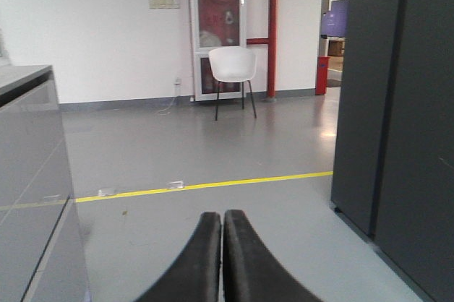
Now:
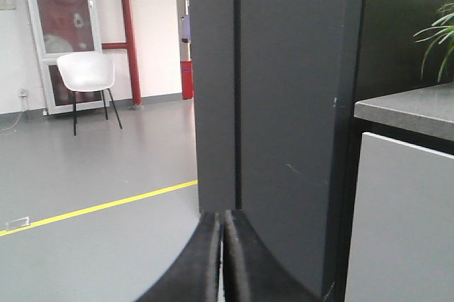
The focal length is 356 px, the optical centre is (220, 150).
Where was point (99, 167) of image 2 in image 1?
[236, 149]
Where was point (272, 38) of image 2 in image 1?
[436, 35]
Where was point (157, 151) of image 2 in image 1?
[288, 141]
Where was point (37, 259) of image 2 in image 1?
[189, 214]
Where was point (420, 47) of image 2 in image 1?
out of view
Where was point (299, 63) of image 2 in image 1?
out of view
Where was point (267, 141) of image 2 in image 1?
[415, 136]
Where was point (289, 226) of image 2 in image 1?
[429, 221]
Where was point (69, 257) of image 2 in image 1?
hidden
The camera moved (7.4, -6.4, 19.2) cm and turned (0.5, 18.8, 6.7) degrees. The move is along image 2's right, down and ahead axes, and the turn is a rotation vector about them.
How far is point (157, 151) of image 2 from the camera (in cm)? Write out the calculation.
Same point in image 1: (288, 141)
Lens distortion: small
With the camera's turn undone = (288, 141) rotated by (-0.5, -18.8, -6.7) degrees = (169, 143)
Parallax in x = 169 - 157 = 12 px
Pixels from centre = 169 - 220 = -51 px
Depth = (focal length * move right - pixels from centre * move ahead) / parallax = (356 * 7.4 - (-51) * 19.2) / 12 = (2634.4 - (-979.2)) / 12 = 3613.6 / 12 = 301.1 cm
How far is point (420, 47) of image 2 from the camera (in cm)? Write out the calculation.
Same point in image 1: out of view, so can't triangulate
Depth ≈ 107.8 cm
